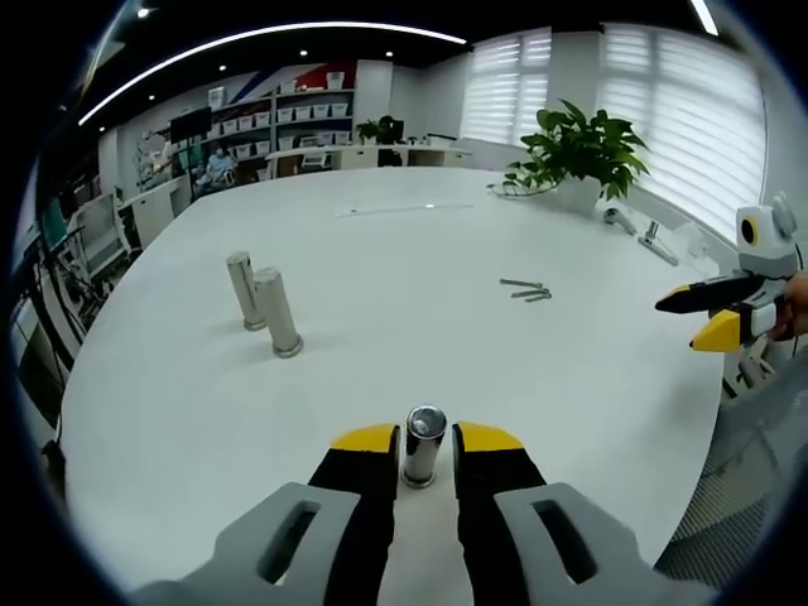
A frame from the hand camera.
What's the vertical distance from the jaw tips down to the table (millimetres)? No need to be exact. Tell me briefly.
The tips are 28 mm up.

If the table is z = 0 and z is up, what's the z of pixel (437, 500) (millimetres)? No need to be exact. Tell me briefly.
It's 0 mm up.

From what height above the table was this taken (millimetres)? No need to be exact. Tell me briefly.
It's 144 mm up.

